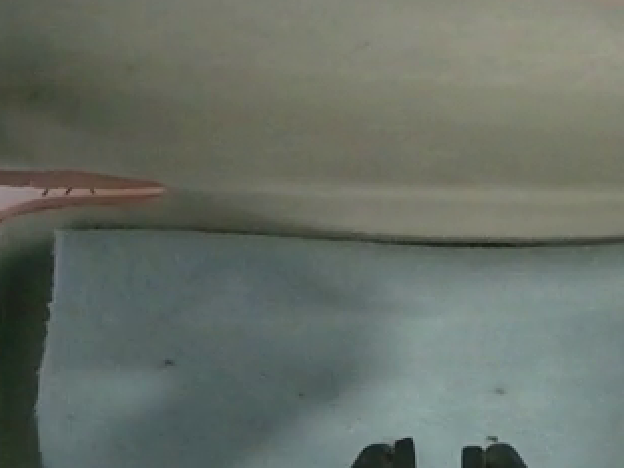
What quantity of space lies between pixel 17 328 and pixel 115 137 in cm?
2.4

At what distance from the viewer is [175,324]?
0.338ft

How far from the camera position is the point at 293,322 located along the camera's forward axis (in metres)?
0.110

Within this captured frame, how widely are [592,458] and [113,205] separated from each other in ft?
0.262

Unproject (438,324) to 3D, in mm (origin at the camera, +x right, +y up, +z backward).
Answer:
(17, -12, -118)

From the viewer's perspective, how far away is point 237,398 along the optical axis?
109 millimetres

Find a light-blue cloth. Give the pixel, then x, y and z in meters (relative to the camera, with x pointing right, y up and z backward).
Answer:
(372,340), at (0.008, -0.014, -0.115)

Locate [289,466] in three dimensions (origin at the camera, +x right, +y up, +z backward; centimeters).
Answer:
(-0.2, -2.9, -11.4)

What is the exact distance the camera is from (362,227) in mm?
106

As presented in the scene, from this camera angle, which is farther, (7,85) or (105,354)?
(105,354)

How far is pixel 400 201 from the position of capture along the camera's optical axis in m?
0.104

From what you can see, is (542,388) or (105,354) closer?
(105,354)

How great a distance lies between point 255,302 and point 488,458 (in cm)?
3.4

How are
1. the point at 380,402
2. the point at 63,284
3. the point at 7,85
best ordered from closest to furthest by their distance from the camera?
the point at 7,85 < the point at 63,284 < the point at 380,402

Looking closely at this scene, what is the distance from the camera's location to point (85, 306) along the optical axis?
9.8 centimetres

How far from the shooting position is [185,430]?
0.107 meters

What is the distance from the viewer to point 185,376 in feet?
0.347

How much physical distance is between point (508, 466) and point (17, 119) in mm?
56
